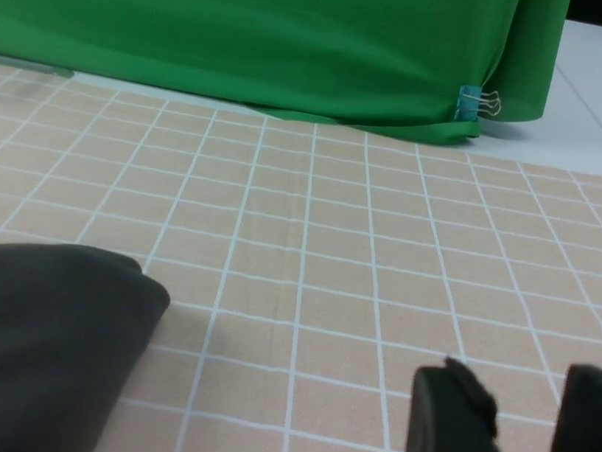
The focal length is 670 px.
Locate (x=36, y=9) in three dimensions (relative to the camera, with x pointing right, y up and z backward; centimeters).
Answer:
(-24.2, 19.8, -60.6)

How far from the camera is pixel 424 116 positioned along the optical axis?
0.599 m

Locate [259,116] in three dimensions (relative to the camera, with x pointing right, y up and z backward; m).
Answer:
(-0.038, 0.097, -0.596)

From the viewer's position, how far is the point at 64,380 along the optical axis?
0.255 m

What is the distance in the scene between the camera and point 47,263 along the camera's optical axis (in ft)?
0.974

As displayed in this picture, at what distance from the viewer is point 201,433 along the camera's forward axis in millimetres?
305

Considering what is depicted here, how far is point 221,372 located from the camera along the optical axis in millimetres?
339

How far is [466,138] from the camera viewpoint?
2.048 feet

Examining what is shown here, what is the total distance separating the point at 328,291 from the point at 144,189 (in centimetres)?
15.7

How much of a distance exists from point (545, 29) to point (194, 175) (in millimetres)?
304

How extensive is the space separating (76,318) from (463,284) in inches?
9.97

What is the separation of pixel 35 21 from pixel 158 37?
116mm

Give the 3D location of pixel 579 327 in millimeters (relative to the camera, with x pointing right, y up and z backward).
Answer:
(167, -61, -412)

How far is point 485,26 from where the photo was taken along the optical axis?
0.542 m

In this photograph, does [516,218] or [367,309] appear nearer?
[367,309]

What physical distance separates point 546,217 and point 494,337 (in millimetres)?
161

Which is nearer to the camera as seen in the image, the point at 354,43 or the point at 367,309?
the point at 367,309

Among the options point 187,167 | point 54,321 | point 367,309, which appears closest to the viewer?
point 54,321

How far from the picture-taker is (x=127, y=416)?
0.997 ft

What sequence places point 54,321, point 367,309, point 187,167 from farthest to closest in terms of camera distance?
point 187,167
point 367,309
point 54,321

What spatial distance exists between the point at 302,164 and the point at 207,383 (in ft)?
0.807

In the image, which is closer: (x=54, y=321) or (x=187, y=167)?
(x=54, y=321)

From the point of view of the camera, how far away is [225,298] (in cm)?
38.8
